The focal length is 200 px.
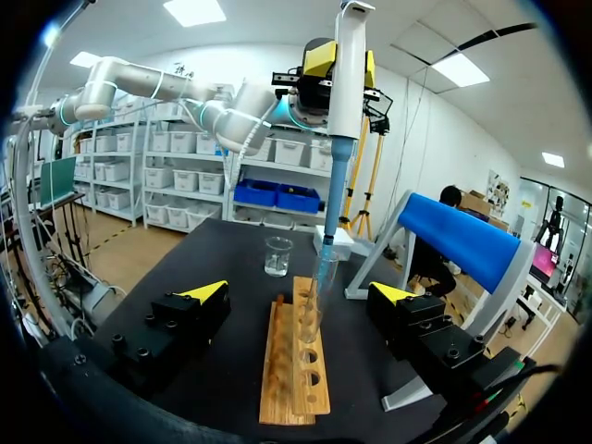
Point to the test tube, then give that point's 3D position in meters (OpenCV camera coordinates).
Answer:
(314,310), at (0.016, 0.101, 0.194)

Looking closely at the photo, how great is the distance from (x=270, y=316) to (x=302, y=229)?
1.851m

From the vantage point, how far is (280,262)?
1.500ft

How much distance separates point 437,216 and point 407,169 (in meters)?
2.579

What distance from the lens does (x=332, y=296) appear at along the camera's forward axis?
1.385 ft

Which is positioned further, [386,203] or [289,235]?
[386,203]

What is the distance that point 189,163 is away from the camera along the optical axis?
2.169 meters

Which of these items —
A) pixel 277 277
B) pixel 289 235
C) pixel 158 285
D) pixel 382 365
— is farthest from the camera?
pixel 289 235

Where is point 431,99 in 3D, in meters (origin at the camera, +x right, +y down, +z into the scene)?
(2.019, -1.807, 2.086)

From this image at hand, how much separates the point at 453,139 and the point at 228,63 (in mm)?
3566

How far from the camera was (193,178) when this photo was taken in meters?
1.827

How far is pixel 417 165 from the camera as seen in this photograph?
2383mm

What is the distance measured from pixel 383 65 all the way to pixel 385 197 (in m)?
1.896

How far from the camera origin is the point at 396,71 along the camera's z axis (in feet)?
6.326

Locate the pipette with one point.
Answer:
[347,83]

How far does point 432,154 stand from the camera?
7.676 ft

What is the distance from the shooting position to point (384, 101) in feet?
4.832

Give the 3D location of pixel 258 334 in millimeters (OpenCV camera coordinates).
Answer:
(-71, 201, 286)

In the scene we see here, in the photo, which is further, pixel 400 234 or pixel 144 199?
pixel 400 234
